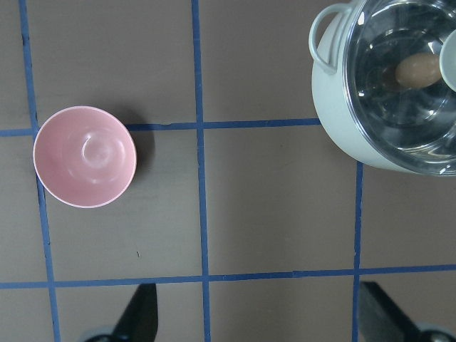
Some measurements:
depth of the egg

about 16.1 inches

how much left or right till im lined up with the lid

right by 9.1 inches

Relative to the gripper's current aim, how far over and up or down is the egg?

right by 8.7 inches, up by 6.1 inches

Determine the axial distance between the fingertips and the lid.

about 11.8 inches

